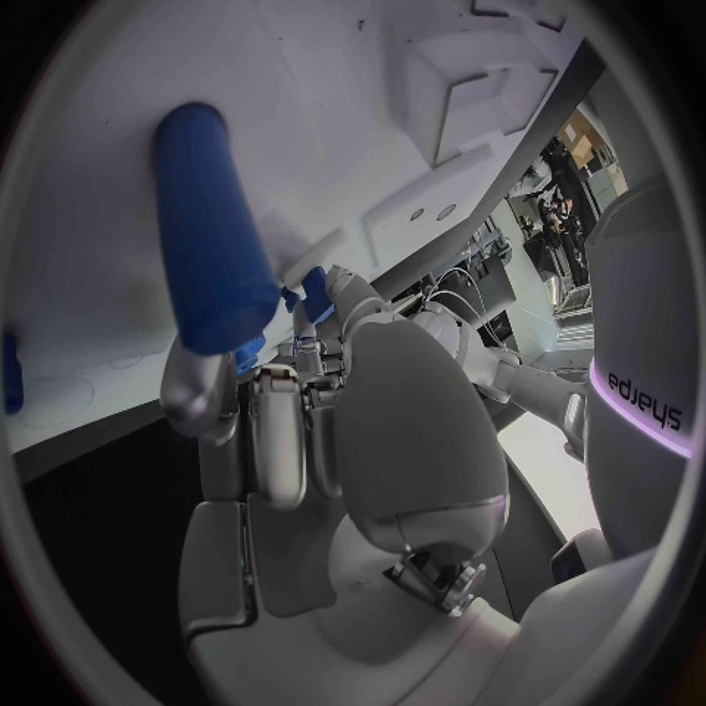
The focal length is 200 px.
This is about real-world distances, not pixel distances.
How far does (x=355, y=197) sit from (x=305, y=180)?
4.0 cm

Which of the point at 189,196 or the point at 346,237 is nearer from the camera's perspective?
the point at 189,196

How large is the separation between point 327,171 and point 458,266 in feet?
5.088

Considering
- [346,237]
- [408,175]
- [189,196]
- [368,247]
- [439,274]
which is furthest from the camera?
[439,274]

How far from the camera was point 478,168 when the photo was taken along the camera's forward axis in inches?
4.38

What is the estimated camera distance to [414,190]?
0.113 m

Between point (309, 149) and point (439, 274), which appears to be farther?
point (439, 274)

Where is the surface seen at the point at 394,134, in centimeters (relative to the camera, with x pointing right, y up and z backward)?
(2.1, 7.9, -6.7)

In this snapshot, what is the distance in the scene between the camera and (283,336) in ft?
0.839

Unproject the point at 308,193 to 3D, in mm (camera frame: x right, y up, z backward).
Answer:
(-17, 54, -73)

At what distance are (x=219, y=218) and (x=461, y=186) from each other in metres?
0.180

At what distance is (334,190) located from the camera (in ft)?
0.268

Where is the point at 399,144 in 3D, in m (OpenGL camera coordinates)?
(0.025, 0.081, -0.074)

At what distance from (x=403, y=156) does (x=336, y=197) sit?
0.042 meters

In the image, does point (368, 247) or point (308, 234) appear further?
point (368, 247)

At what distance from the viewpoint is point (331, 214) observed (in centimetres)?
9.8

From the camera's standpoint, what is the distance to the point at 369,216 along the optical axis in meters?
0.121

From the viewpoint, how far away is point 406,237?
0.178 metres

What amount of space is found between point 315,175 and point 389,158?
4.2cm

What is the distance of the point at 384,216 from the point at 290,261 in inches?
2.65

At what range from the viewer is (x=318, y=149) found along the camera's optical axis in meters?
0.055

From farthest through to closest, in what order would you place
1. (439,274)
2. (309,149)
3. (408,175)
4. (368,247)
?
(439,274)
(368,247)
(408,175)
(309,149)

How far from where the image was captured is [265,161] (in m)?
0.047
